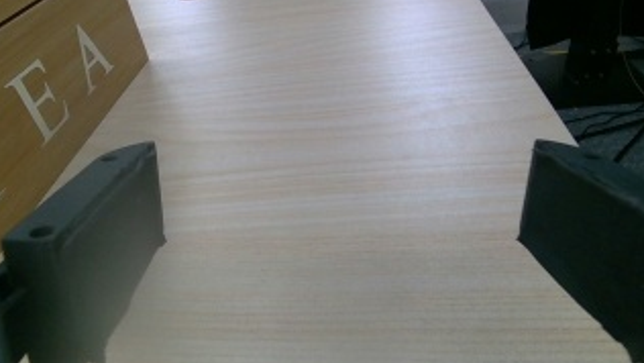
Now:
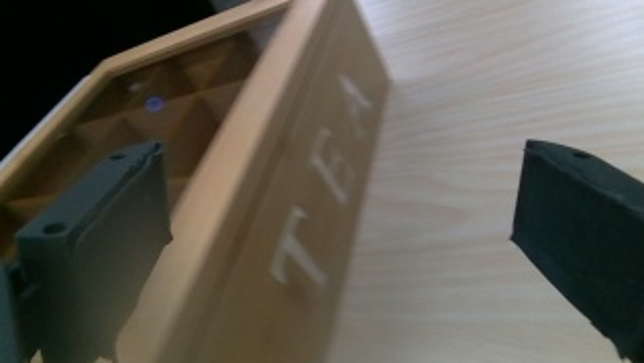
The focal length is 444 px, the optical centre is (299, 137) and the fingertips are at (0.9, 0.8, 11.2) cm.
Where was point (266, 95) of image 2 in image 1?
out of view
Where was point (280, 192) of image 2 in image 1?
out of view
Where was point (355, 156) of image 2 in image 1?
[77, 104]
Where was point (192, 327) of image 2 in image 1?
out of view
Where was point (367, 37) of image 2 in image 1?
[127, 10]
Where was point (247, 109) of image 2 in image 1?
out of view
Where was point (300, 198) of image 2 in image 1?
out of view
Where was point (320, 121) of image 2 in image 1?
[37, 53]
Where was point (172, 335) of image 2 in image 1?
out of view
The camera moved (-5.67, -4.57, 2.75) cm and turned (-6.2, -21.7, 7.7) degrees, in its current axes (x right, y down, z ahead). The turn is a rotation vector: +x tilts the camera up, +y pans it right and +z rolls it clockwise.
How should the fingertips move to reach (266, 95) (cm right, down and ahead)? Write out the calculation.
Match in image 1: out of view, so can't triangulate
Estimated depth ~ 18.9 cm
Right of the camera = (x - centre x) * depth / focal length = (266 - 299) * 18.9 / 444 = -1.4 cm
Down from the camera = (y - centre y) * depth / focal length = (95 - 137) * 18.9 / 444 = -1.8 cm
From the fingertips = (right, down, depth) - fingertips = (-1.4, -1.8, 18.9) - (0.9, 0.8, 11.2) = (-2.3, -2.6, 7.7) cm
Between the fingers? no
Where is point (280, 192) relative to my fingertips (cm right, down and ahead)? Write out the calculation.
Match in image 1: out of view, so can't triangulate
Estimated depth ~ 17.4 cm
Right of the camera = (x - centre x) * depth / focal length = (280 - 299) * 17.4 / 444 = -0.7 cm
Down from the camera = (y - centre y) * depth / focal length = (192 - 137) * 17.4 / 444 = 2.2 cm
From the fingertips = (right, down, depth) - fingertips = (-0.7, 2.2, 17.4) - (0.9, 0.8, 11.2) = (-1.6, 1.4, 6.2) cm
Between the fingers? no
